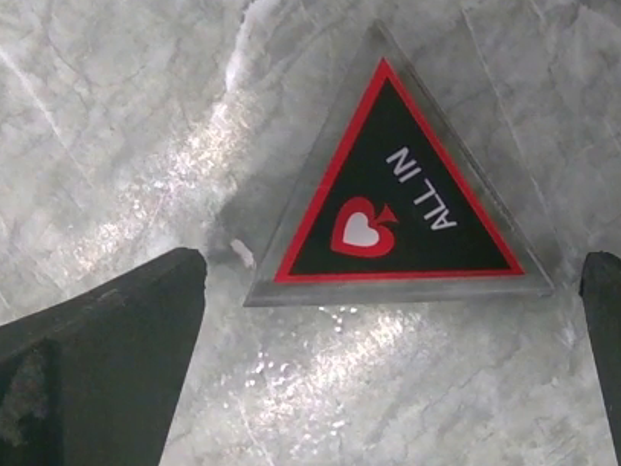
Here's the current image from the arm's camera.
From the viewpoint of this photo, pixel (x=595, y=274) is 13.1 cm away.
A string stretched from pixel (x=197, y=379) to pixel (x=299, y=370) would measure 2.7 cm.
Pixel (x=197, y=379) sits 17.7 cm from the camera.
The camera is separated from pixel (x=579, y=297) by 14.9 cm.
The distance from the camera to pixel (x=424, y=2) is 13.3 cm.
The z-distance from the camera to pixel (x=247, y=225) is 15.9 cm.
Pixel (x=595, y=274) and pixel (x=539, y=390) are 4.1 cm apart.
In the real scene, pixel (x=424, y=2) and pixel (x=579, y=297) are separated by 7.6 cm, point to point.
